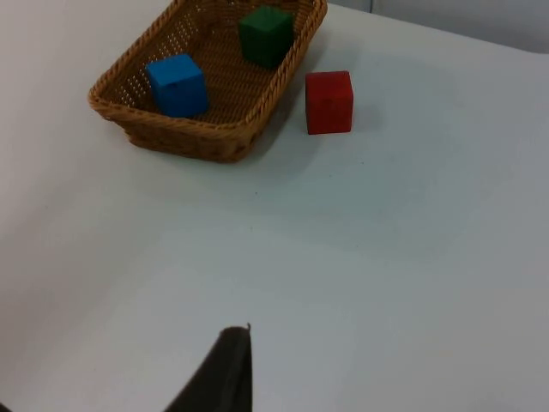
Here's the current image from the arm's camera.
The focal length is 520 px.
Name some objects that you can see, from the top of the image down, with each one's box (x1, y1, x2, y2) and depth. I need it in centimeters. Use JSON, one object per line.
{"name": "brown wicker basket", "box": [88, 0, 327, 162], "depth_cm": 62.8}
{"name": "green cube", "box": [238, 6, 293, 69], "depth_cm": 62.4}
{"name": "blue cube", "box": [146, 54, 208, 118], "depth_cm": 56.9}
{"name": "red cube", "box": [305, 71, 353, 135], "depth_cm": 55.7}

